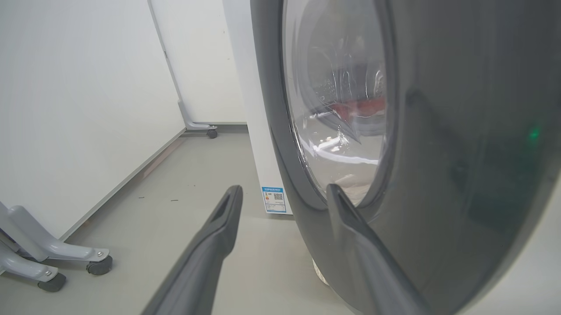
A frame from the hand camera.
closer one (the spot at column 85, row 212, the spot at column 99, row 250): the spot at column 99, row 250
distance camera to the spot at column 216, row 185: 29.5 inches
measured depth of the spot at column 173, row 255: 20.9 inches
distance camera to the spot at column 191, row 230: 23.3 inches
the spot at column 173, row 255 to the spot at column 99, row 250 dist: 6.9 inches
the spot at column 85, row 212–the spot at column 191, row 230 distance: 13.9 inches
